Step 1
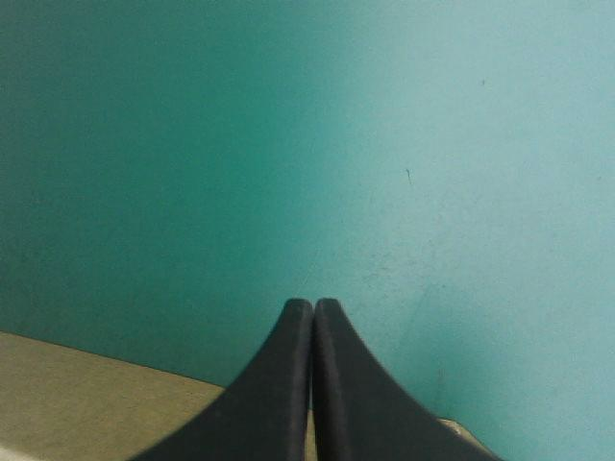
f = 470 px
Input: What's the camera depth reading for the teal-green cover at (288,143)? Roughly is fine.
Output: ~40 centimeters
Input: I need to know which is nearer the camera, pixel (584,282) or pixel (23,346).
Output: pixel (584,282)
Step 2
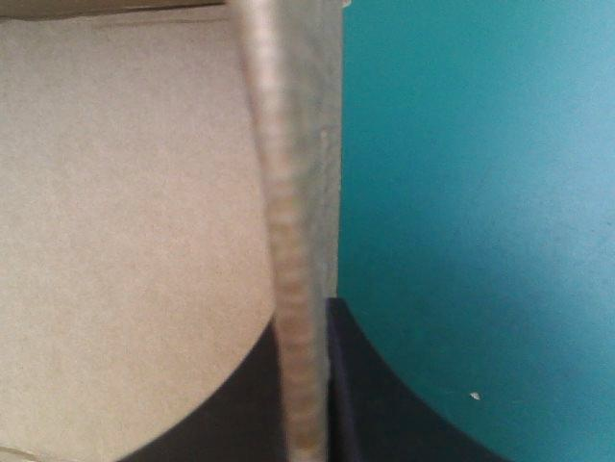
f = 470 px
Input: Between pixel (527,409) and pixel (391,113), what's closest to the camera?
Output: pixel (527,409)
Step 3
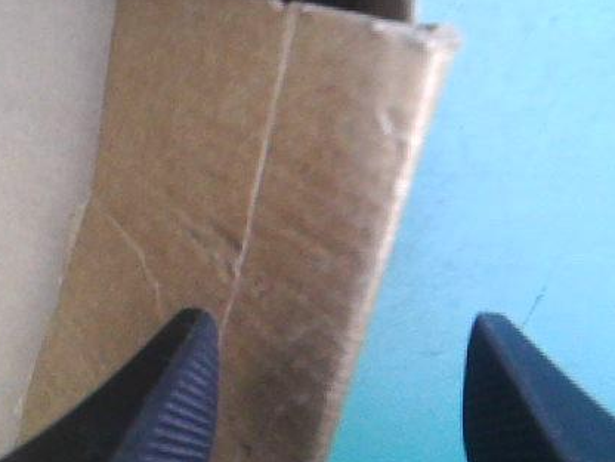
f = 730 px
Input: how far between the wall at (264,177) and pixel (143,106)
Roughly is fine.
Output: ~6 centimeters
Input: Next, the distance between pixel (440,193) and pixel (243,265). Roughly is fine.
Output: ~10 centimeters
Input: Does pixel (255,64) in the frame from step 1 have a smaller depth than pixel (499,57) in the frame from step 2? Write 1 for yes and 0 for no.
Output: 0
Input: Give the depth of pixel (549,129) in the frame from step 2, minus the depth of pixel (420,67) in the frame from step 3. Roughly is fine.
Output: 21 centimeters
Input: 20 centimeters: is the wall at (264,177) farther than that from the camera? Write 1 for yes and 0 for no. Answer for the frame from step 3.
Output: 0
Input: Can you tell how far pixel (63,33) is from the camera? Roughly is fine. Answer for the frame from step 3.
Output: ~19 centimeters
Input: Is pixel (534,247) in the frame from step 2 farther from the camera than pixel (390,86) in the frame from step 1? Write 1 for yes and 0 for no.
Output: 0
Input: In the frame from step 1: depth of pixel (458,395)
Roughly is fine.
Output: ~32 centimeters
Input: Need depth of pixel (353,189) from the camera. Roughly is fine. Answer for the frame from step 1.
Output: ~37 centimeters
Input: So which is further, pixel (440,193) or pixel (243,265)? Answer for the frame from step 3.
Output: pixel (440,193)
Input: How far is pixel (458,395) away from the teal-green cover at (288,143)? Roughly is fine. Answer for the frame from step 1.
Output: ~23 centimeters
